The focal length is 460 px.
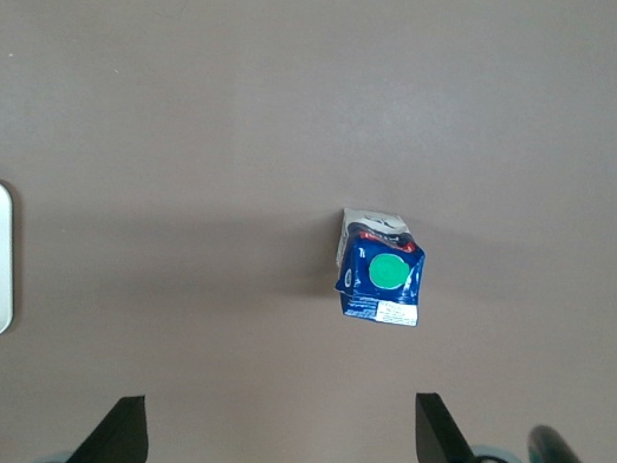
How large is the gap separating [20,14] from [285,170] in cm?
38.4

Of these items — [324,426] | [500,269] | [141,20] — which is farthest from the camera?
[324,426]

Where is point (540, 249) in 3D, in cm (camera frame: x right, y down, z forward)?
(31.2, 2.5, 61.0)

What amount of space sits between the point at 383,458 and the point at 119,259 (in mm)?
475

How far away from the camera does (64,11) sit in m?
0.571

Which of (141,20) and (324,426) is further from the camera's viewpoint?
(324,426)

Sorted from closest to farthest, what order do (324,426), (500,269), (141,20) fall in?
(141,20) → (500,269) → (324,426)

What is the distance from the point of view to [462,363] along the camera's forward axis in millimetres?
639

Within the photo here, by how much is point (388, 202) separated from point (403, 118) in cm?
10.9

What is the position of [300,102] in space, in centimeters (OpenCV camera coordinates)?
(-1.0, -16.5, 58.4)

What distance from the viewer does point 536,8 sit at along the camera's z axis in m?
0.560

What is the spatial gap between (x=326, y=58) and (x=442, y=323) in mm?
384

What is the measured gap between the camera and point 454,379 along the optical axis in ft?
2.110

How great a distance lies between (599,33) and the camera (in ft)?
1.847

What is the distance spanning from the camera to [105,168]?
1.979 ft

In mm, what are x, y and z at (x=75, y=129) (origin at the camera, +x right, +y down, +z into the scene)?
(-304, -133, 595)

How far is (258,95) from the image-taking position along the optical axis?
58.4cm

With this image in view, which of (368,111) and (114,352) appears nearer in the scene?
(368,111)

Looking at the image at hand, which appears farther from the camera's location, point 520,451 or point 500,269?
point 520,451

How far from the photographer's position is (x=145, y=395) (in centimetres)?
65.5

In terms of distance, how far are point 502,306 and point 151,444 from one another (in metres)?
0.543

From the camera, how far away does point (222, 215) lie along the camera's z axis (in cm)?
61.1

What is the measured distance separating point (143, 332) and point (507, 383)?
52.0 cm
